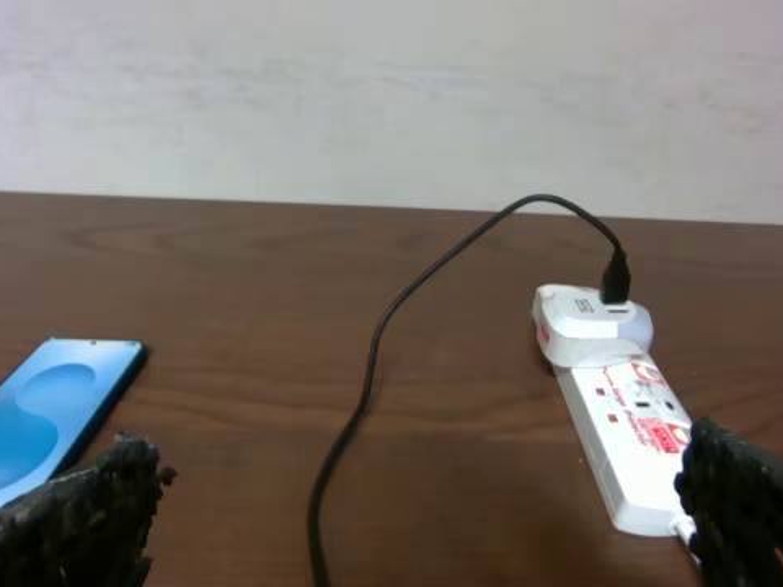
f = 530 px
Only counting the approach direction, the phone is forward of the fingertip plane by one hundred fifty-seven millimetres.
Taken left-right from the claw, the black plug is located one hundred thirty-three millimetres to the right.
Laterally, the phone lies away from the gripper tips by two hundred fifteen millimetres to the left.
